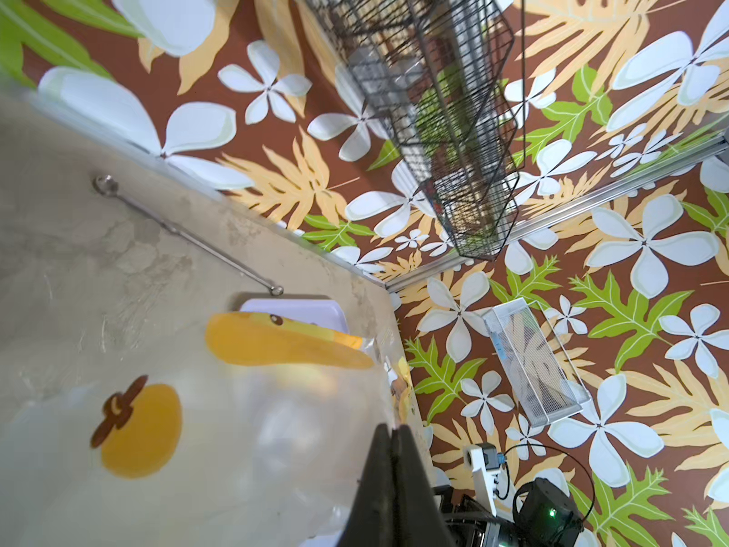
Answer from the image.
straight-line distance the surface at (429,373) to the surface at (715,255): 754 mm.
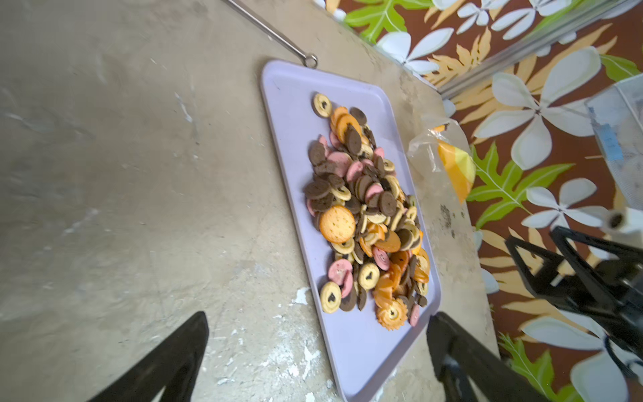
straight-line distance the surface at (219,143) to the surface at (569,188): 742 mm.
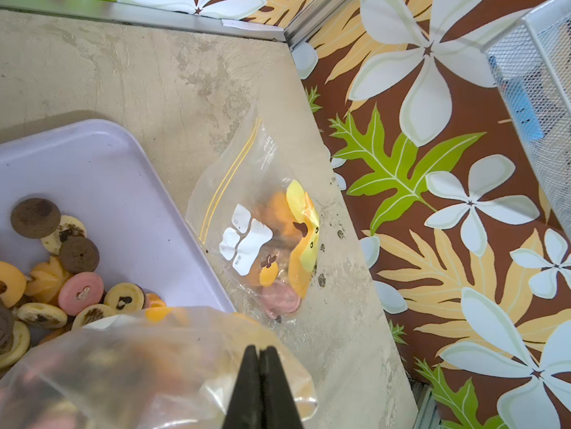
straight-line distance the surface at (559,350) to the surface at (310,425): 391 mm.
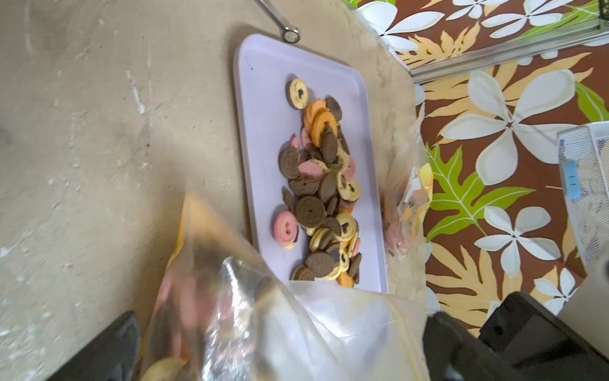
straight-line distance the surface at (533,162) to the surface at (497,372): 742 mm.
